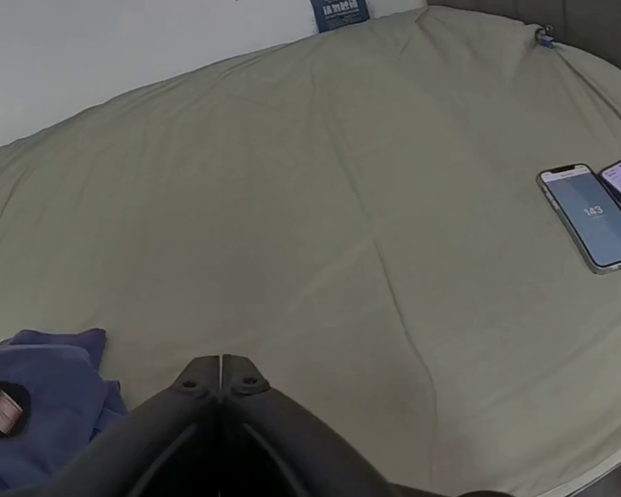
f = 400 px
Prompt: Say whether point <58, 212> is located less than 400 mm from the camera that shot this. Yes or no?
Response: no

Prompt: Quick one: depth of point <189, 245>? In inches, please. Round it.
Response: 17 in or so.

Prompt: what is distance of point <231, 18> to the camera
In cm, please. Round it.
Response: 106 cm from the camera.

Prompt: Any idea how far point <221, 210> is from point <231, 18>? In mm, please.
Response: I get 886 mm.

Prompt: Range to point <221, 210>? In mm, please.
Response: The depth is 473 mm.

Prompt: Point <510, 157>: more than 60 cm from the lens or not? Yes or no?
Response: no

